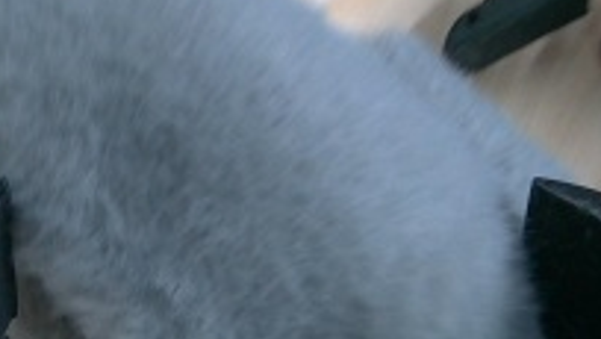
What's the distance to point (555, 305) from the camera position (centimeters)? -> 9.5 cm.
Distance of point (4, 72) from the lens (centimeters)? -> 8.9 cm.
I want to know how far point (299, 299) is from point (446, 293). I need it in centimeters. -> 2.0 cm.
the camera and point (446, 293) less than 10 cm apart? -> Yes.
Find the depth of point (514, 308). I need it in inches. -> 3.7 in.
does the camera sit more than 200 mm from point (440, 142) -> No.
